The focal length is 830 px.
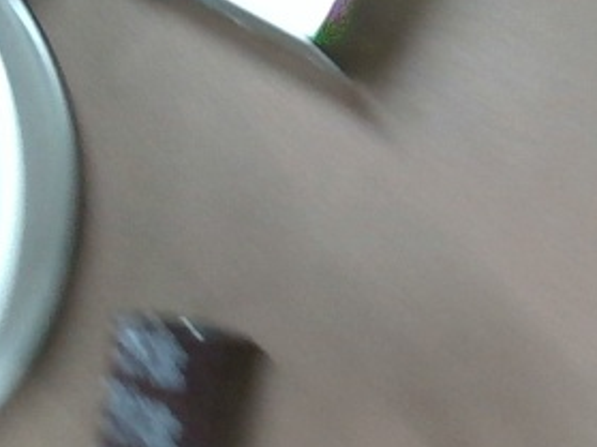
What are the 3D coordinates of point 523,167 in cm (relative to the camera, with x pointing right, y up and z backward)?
(5.3, 1.3, -19.4)

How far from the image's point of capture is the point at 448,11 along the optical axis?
0.662 feet

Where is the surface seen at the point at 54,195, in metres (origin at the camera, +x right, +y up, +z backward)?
(-0.062, 0.007, -0.220)

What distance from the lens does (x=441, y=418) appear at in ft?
0.64

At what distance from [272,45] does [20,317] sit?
94mm

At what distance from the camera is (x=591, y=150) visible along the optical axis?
0.19 metres

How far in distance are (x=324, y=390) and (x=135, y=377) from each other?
4.6 centimetres

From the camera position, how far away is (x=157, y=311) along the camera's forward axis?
0.725ft

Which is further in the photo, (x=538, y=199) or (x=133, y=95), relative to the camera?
(x=133, y=95)

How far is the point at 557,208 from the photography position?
191 mm

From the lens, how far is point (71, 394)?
0.746 feet

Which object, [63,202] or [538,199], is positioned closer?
[538,199]

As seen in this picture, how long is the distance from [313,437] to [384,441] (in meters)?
0.02

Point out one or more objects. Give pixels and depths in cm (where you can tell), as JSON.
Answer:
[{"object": "dark capacitor", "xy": [161, 445], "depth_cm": 19.1}, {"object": "white ring clamp", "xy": [11, 242]}]

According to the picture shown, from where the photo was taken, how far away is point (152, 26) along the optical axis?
22.6 centimetres

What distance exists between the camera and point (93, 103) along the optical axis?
0.23 meters

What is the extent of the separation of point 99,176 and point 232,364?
0.203ft
